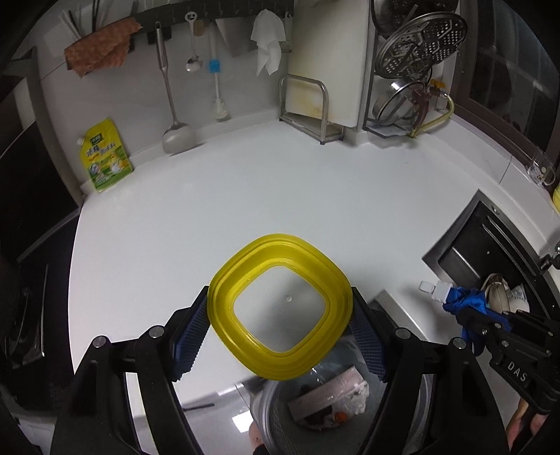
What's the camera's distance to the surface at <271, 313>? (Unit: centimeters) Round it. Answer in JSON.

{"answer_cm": 25}

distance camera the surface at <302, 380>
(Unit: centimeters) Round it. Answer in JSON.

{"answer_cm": 44}

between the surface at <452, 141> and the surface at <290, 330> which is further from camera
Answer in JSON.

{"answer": "surface at <452, 141>"}

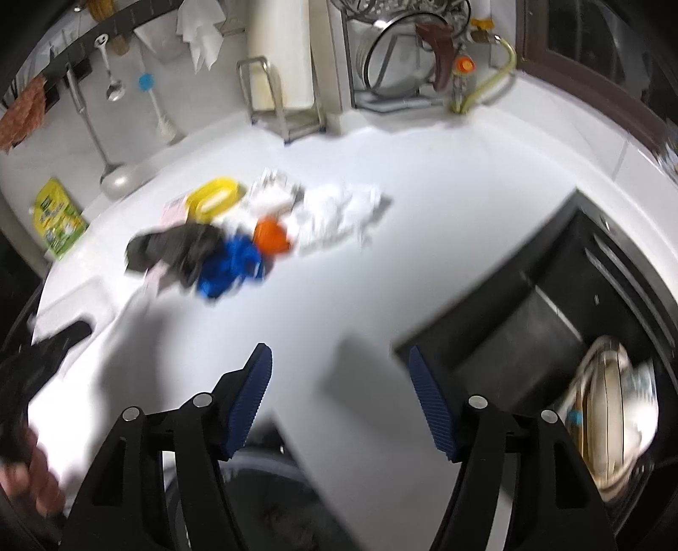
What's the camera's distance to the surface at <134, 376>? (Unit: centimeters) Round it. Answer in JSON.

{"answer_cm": 18}

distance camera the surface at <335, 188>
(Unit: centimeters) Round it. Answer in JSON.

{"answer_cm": 25}

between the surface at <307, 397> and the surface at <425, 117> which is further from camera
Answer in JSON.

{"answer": "surface at <425, 117>"}

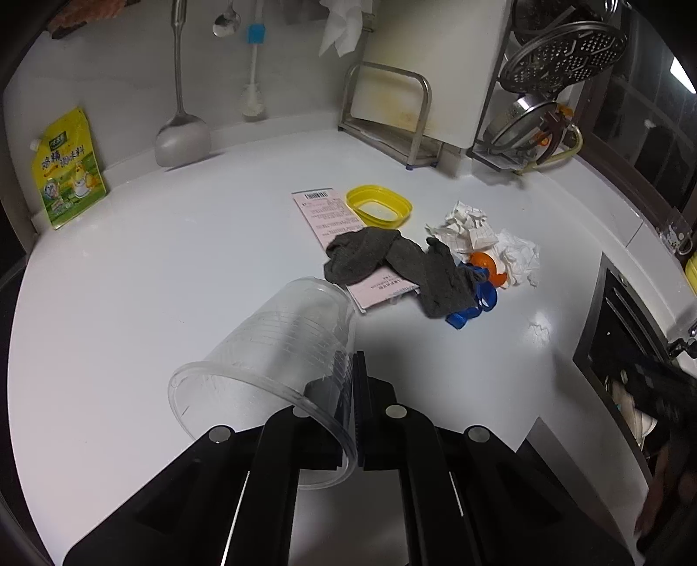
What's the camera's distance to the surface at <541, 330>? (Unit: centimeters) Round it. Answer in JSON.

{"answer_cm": 23}

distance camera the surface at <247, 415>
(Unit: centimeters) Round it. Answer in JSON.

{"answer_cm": 14}

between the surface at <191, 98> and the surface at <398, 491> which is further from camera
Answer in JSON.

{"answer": "surface at <191, 98>"}

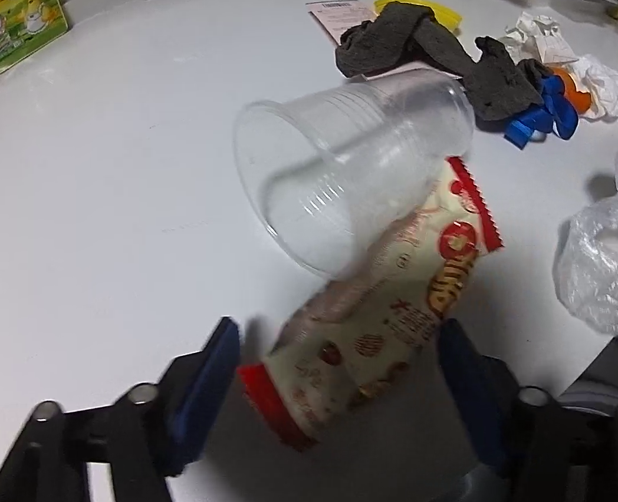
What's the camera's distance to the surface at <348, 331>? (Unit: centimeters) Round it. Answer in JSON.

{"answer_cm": 12}

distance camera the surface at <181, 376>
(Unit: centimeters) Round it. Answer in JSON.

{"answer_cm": 9}

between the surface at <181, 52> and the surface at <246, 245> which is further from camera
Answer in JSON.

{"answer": "surface at <181, 52>"}

